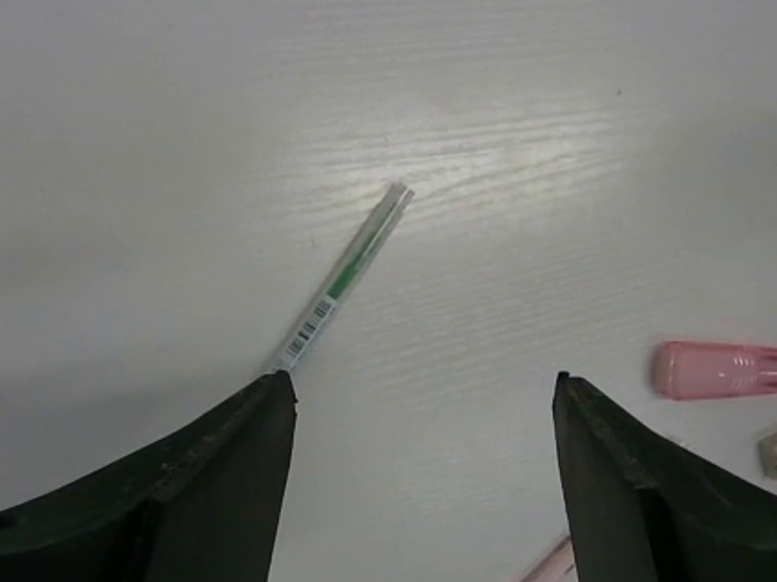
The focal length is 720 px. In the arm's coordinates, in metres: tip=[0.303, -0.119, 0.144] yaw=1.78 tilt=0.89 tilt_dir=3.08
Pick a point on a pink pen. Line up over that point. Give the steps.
Pink pen: at (559, 564)
Going straight down, the gripper lands at: (323, 342)
Gap right in the image ≈ 0.105 m
Gap up in the image ≈ -0.104 m
Image right, in the arm's axes = (cos(yaw), sin(yaw)) = (cos(1.78), sin(1.78)) = (-0.208, 0.978)
Image up, in the arm's axes = (-sin(yaw), cos(yaw)) = (-0.978, -0.208)
Move = gap right × image right + gap up × image up = 0.105 × (-0.208, 0.978) + (-0.104) × (-0.978, -0.208) = (0.080, 0.124) m
Target = tip + move = (0.303, -0.119) + (0.080, 0.124) = (0.383, 0.005) m
Length of the move = √(0.080² + 0.124²) = 0.148 m
Lined up before moving (within 0.02 m)? 0.148 ≥ 0.02, so no
